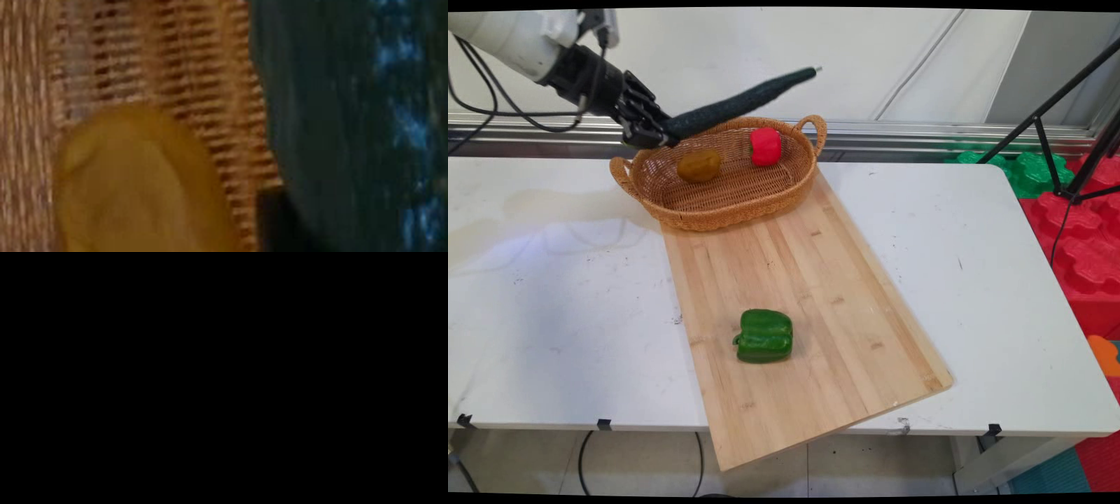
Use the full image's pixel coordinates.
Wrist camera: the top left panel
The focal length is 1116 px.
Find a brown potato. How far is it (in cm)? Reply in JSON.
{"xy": [134, 210], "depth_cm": 31.9}
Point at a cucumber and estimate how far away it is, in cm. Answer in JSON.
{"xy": [356, 6], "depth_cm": 15.5}
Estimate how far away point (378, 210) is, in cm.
14.8
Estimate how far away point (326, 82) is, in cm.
15.5
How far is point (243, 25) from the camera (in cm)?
39.5
